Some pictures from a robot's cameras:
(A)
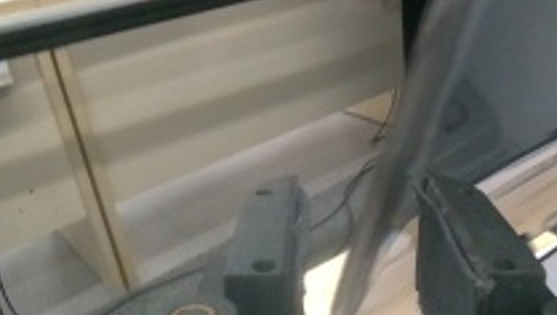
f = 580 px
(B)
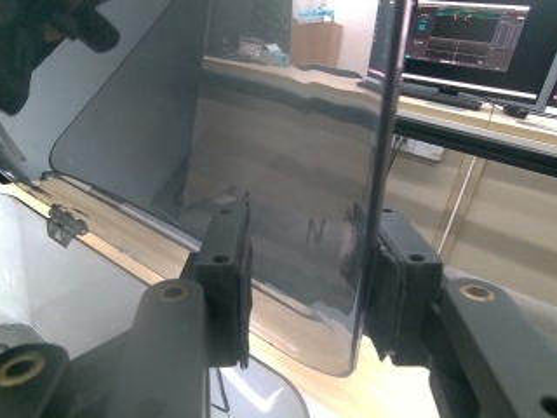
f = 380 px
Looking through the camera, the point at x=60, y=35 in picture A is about 3 ft away.
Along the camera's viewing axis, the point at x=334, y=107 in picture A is 6 ft out.
